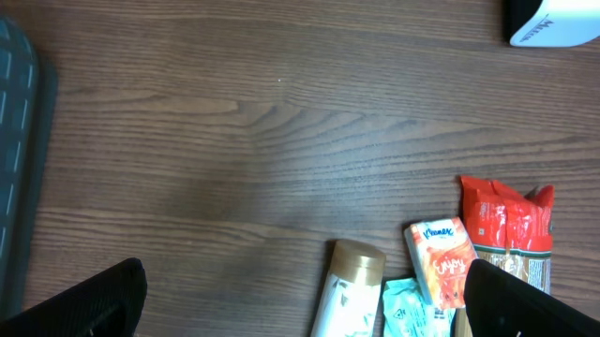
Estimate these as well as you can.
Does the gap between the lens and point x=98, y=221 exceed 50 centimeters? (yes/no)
No
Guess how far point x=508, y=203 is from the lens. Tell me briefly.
In this image, the depth of point x=508, y=203 is roughly 28.3 centimeters.
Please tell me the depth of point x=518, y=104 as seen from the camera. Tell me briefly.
Point x=518, y=104 lies at roughly 32.4 centimeters from the camera.
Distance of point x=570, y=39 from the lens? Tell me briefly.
Point x=570, y=39 is at a depth of 31.3 centimeters.
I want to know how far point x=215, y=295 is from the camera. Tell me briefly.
Relative to the camera, point x=215, y=295 sits at a depth of 30.0 centimeters.
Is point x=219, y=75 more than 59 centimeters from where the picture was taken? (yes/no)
No
